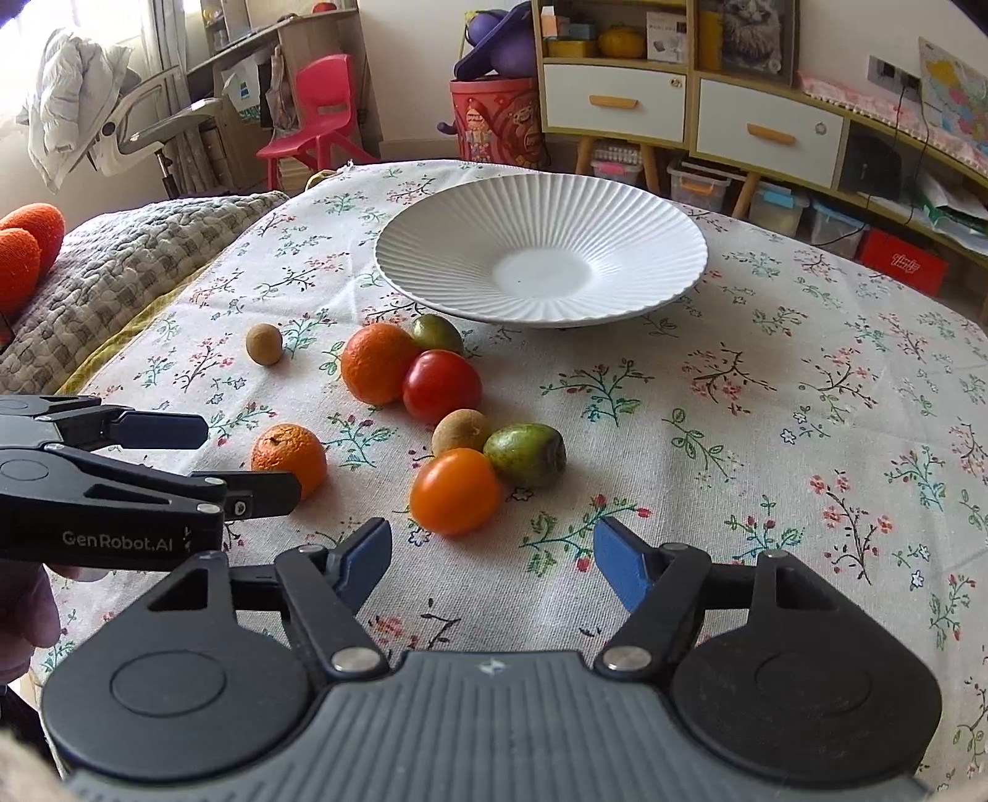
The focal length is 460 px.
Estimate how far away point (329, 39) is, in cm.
119.2
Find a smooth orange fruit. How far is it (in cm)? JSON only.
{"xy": [286, 446], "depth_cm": 18.7}
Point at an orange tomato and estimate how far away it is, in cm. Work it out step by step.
Pixel: (457, 491)
Opposite edges: (411, 515), (494, 473)
Size in pixels = √((494 - 411)² + (515 - 473)²) = 93 px
True size ≈ 3.8 cm
Distance from the camera = focal length × true size / size in pixels = 460 × 3.8 / 93 = 18.8 cm
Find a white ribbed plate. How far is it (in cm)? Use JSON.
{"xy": [526, 248], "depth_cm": 32.2}
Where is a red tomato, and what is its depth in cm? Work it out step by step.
Pixel: (440, 385)
Opposite edges: (403, 399), (474, 370)
Size in pixels = √((474 - 403)² + (399 - 370)²) = 77 px
True size ≈ 3.6 cm
Distance from the camera = focal length × true size / size in pixels = 460 × 3.6 / 77 = 21.5 cm
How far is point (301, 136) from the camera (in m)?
1.171
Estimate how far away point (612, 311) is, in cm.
21.4
